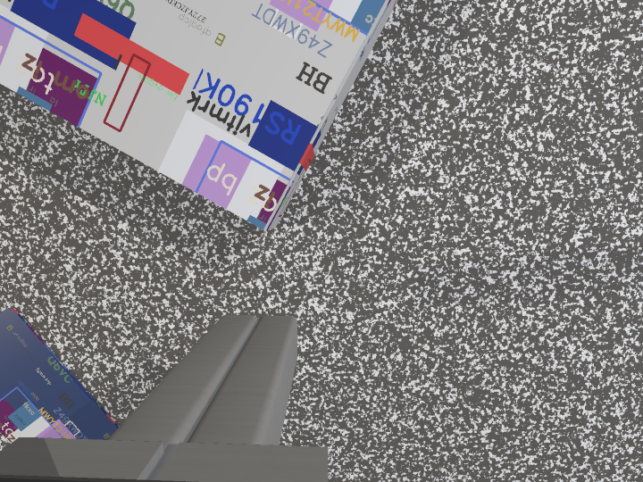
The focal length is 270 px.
**Distance of the card at <42, 390> from the lens?**
141 millimeters

**How far does the card at <42, 390> sit from the point at <330, 98>?**
203 millimeters

**Looking at this photo, what's the depth of the point at <132, 60>?**
102 millimeters

**Report the point-to-point distance between the point at <132, 60> and the point at <483, 96>.**
145 millimeters

**How far is the point at <1, 130> from me, looking through this camera?**
127 millimeters

